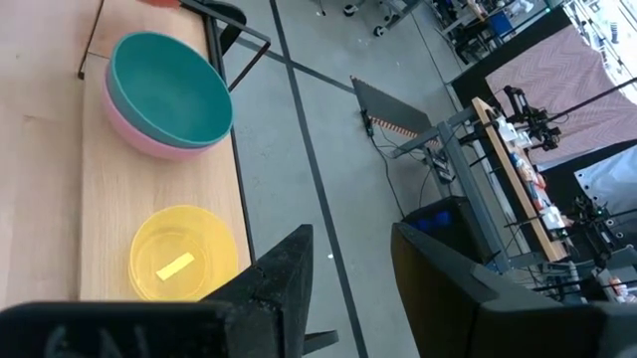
Operator: Please identify whether the teal bowl seen at [166, 86] or the yellow bowl seen at [184, 260] is farther from the gripper's fingertips.
Robot: The teal bowl
Operator: Is the gap between the gripper fingertips and the pink bowl seen at [157, 149] at most 20 inches, measured in a straight line?
Robot: Yes
